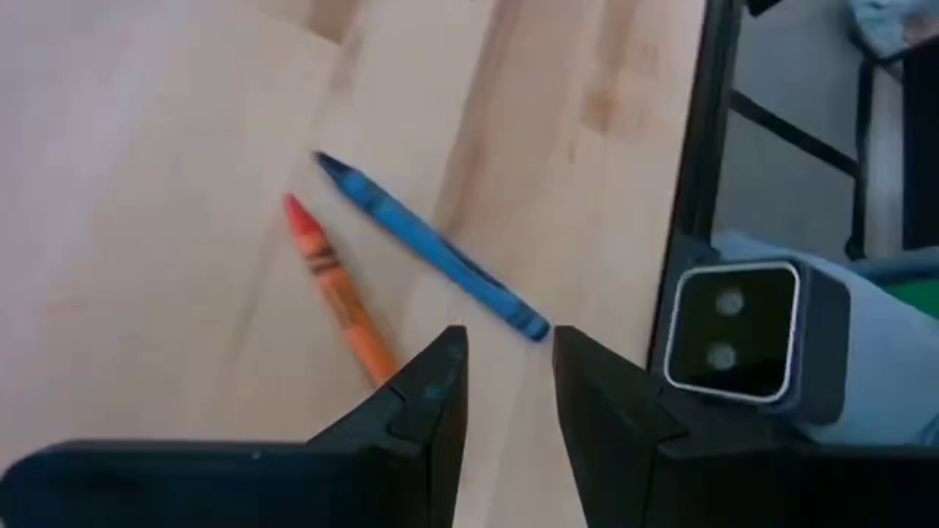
1. Does the orange-red crayon near (333, 279) appear to the right of the jaws? (Y/N)
N
2. In a straight line, is the blue crayon near (396, 219) within 9.8 centimetres of where the gripper's fingertips are? (Y/N)
Y
